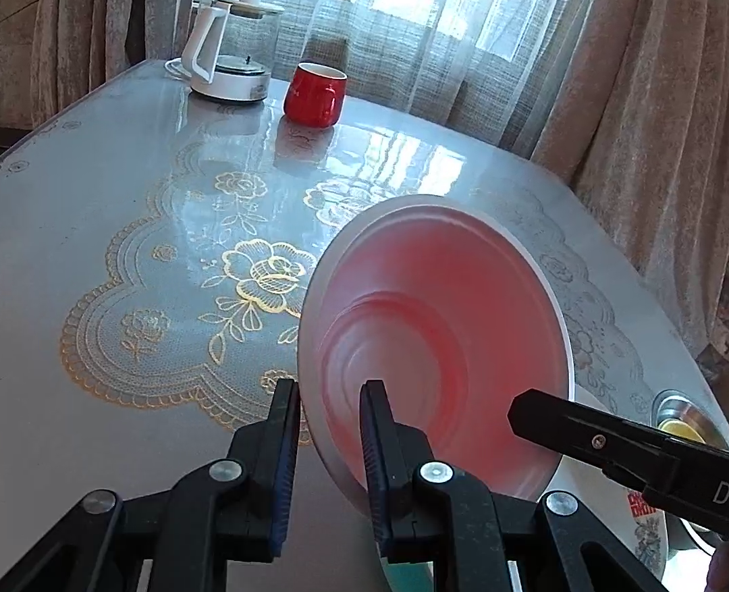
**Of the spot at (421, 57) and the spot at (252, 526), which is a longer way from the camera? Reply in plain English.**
The spot at (421, 57), I'd say.

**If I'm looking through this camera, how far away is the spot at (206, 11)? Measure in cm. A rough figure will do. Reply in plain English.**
Around 45cm.

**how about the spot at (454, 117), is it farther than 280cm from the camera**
no

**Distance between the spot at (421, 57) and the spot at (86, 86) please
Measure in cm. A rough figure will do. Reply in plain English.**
Roughly 94cm.

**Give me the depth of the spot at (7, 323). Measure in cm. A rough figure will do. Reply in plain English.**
About 20cm from the camera.

